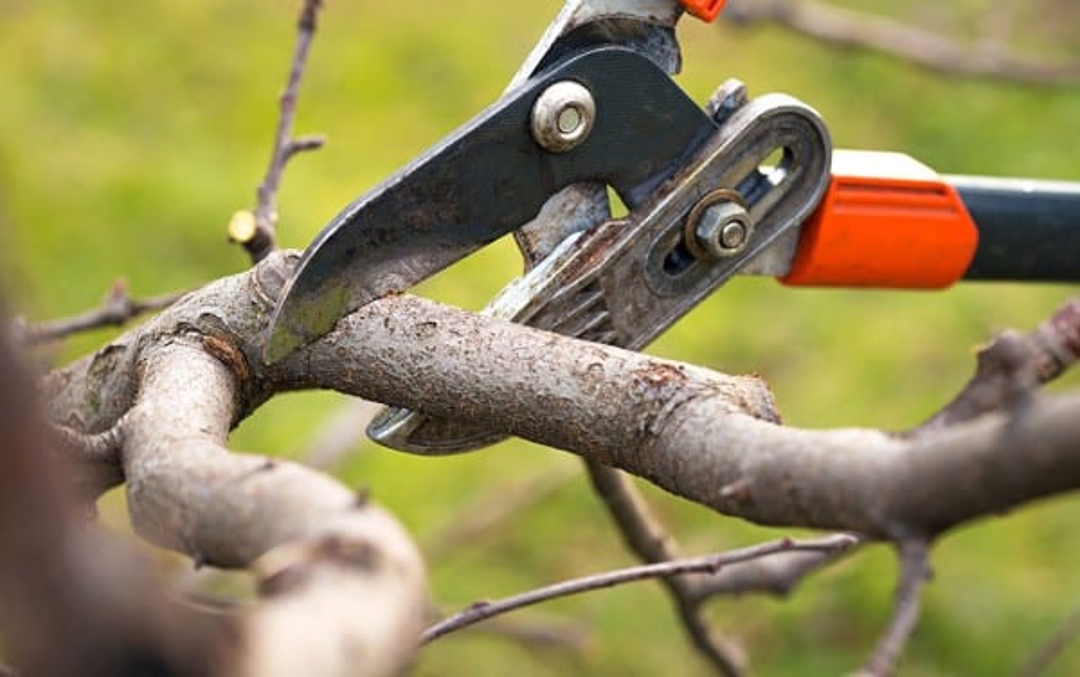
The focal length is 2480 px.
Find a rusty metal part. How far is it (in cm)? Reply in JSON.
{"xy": [652, 252], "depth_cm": 66.9}
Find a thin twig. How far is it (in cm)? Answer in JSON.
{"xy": [629, 578], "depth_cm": 64.1}
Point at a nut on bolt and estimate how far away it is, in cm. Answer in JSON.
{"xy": [564, 116], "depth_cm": 64.2}
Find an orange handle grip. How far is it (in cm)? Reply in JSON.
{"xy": [884, 227], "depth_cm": 70.5}
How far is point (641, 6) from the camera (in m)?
0.67
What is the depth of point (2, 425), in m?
0.44
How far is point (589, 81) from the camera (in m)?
0.65
